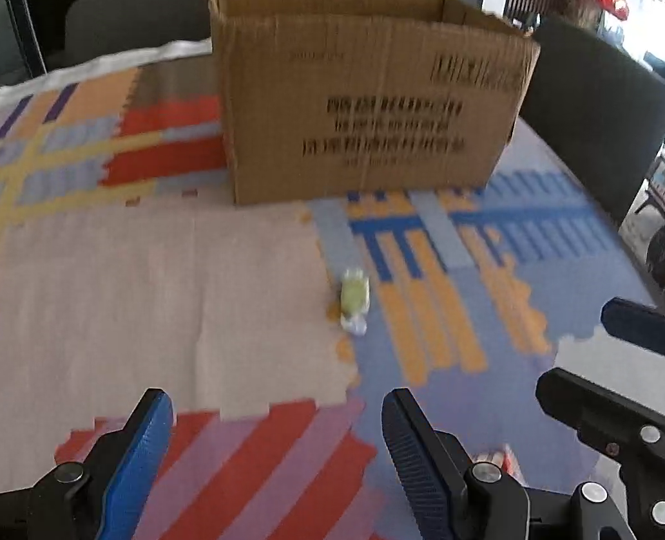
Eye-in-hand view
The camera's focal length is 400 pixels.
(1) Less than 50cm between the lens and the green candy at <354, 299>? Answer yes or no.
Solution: Yes.
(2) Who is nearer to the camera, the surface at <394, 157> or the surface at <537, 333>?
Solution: The surface at <537, 333>.
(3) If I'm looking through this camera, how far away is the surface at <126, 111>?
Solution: 40.4cm.
